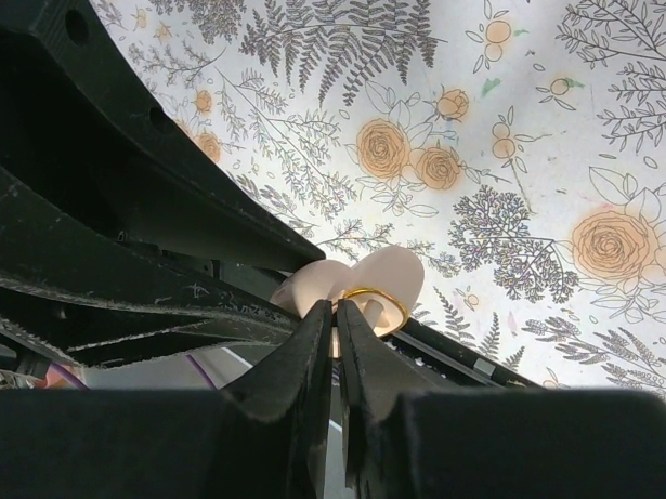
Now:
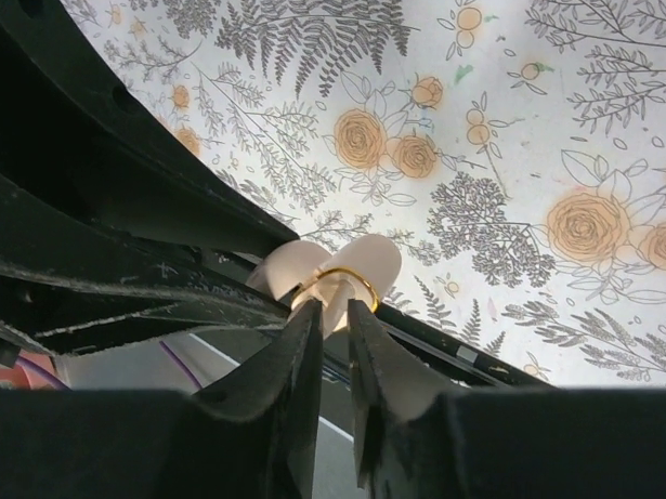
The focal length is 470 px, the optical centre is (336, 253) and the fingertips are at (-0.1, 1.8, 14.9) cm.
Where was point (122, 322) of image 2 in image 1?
[151, 337]
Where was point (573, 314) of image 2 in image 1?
[596, 331]
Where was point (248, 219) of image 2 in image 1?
[277, 238]
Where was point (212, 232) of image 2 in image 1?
[238, 246]
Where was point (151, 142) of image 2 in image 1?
[184, 161]
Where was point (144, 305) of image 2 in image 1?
[174, 323]
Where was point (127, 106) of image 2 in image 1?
[162, 126]
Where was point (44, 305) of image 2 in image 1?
[77, 321]
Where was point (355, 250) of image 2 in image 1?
[378, 263]
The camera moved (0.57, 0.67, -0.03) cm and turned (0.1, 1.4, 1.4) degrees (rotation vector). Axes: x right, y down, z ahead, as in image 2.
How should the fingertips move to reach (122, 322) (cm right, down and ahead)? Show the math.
Same point in image 1: (151, 337)
Lens distortion: small
With the camera's turn undone = (151, 337) rotated by (-0.1, -1.4, -1.4) degrees = (140, 343)
Parallax in y = 343 - 322 = 21 px
Pixels from centre = 343 - 253 = 90 px
Depth = (focal length * move down - pixels from centre * move ahead) / parallax = (470 * 0.67 - 90 * (-0.03)) / 21 = (314.9 - (-2.7)) / 21 = 317.6 / 21 = 15.1 cm
Right of the camera = (x - centre x) * depth / focal length = (122 - 336) * 15.1 / 470 = -6.9 cm
Down from the camera = (y - centre y) * depth / focal length = (322 - 253) * 15.1 / 470 = 2.2 cm
From the fingertips = (right, down, depth) - fingertips = (-6.9, 2.2, 15.1) - (-0.1, 1.8, 14.9) = (-6.8, 0.4, 0.2) cm
If I closed now, would that point be between the fingertips? no
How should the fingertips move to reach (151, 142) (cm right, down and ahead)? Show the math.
Same point in image 1: (184, 161)
Lens distortion: small
With the camera's turn undone = (184, 161) rotated by (-0.1, -1.4, -1.4) degrees = (169, 165)
Parallax in y = 165 - 142 = 23 px
Pixels from centre = 165 - 253 = -88 px
Depth = (focal length * move down - pixels from centre * move ahead) / parallax = (470 * 0.67 - (-88) * (-0.03)) / 23 = (314.9 - 2.64) / 23 = 312.26 / 23 = 13.6 cm
Right of the camera = (x - centre x) * depth / focal length = (151 - 336) * 13.6 / 470 = -5.4 cm
Down from the camera = (y - centre y) * depth / focal length = (142 - 253) * 13.6 / 470 = -3.2 cm
From the fingertips = (right, down, depth) - fingertips = (-5.4, -3.2, 13.6) - (-0.1, 1.8, 14.9) = (-5.3, -5.0, -1.3) cm
If I closed now, would that point be between the fingertips? no
